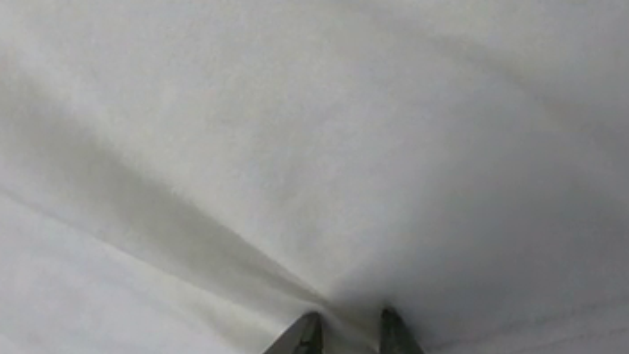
Q: What is the distance between the camera and the white cloth located at x=150, y=86? (in millimetres) Reply in plain English.
A: 126 mm, roughly.
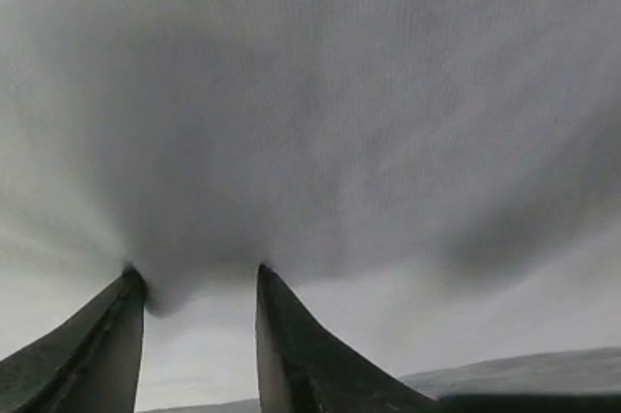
Q: What is the distance between the camera and the white cloth located at x=401, y=59? (in millimetres) Reply in plain English.
A: 93 mm, roughly.
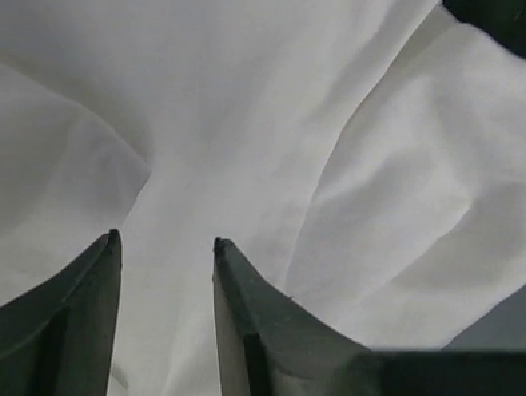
Q: What is the distance between the camera and the white cloth located at x=24, y=59? (in millimetres) Reply in plain English.
A: 143 mm, roughly.
